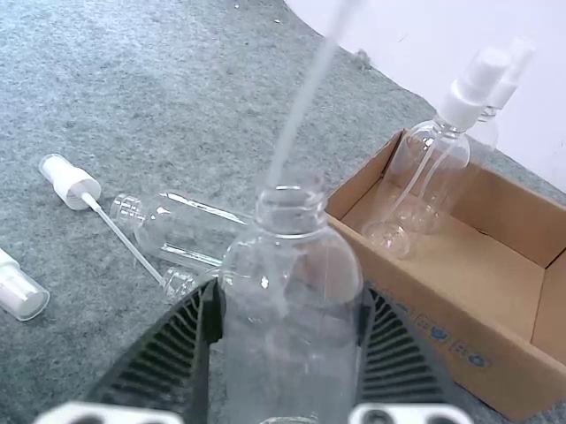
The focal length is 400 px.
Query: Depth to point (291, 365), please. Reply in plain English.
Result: The distance between the lens and point (291, 365) is 12.8 cm.
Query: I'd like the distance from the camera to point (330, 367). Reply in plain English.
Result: From where the picture was taken, point (330, 367) is about 12.8 cm away.
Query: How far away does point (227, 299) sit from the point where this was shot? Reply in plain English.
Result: The camera sees point (227, 299) at a depth of 12.6 cm.
